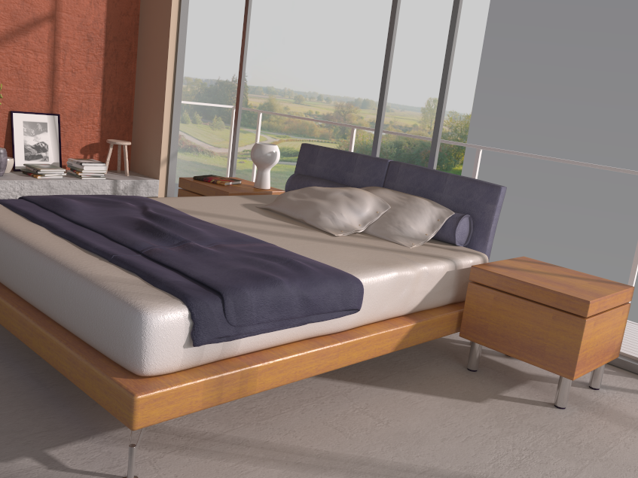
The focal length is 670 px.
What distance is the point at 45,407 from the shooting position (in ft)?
8.60

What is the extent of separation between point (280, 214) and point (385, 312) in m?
1.26

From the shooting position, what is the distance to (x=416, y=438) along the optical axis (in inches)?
107

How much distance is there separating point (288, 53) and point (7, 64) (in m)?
17.7

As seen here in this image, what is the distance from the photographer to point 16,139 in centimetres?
628

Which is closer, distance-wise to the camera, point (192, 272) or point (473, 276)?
point (192, 272)

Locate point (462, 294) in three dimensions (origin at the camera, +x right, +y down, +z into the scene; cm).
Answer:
(77, 30, 359)

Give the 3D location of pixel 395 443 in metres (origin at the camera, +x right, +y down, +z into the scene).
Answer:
(0.30, 0.82, 2.66)

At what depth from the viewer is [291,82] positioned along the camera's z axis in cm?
2327

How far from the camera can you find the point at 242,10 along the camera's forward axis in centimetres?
2259

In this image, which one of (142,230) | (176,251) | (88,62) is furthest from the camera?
(88,62)

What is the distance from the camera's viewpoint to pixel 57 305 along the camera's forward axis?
8.45 ft

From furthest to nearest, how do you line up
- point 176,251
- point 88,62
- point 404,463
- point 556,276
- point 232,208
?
point 88,62 → point 232,208 → point 556,276 → point 176,251 → point 404,463

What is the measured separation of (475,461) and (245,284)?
1.13 meters

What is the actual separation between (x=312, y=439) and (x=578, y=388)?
63.2 inches

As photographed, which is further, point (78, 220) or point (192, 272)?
point (78, 220)

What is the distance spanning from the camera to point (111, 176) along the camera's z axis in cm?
669

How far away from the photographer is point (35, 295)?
2.72 metres

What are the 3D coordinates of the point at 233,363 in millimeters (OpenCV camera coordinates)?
(-318, 464, 2482)

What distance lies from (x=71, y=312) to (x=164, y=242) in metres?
0.56

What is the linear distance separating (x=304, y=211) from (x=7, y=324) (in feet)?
5.66

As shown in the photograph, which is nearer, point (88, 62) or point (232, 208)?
point (232, 208)

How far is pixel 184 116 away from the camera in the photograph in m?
23.2
